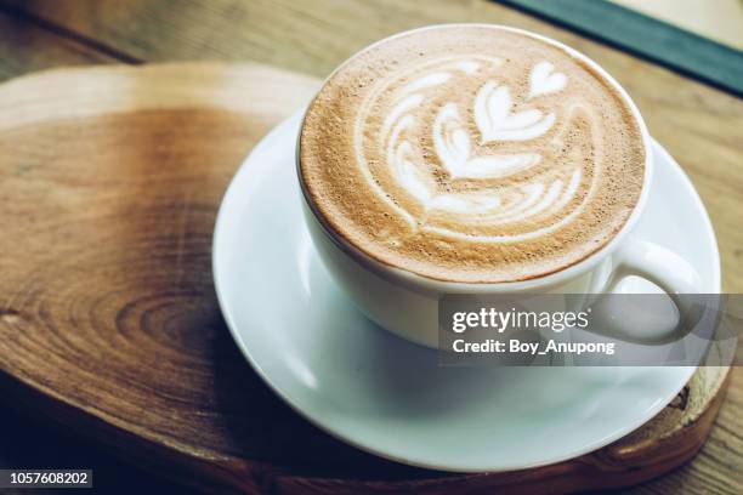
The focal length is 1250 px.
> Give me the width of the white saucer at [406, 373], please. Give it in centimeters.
14.6 cm
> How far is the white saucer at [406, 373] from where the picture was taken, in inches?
15.4 in
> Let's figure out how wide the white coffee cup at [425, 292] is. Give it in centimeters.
10.2 cm
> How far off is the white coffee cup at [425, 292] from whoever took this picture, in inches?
14.2 in
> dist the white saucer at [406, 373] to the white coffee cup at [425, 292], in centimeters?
3.9 cm
